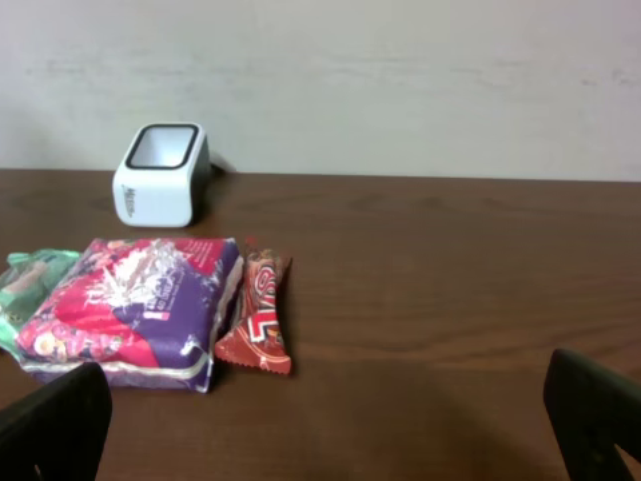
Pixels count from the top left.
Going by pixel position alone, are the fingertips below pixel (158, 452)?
no
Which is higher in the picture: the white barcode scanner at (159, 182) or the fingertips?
the white barcode scanner at (159, 182)
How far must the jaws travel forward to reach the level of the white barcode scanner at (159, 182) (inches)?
approx. 14.5 in
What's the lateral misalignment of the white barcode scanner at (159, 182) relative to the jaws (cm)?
17.0 cm to the left
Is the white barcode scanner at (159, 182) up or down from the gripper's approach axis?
down
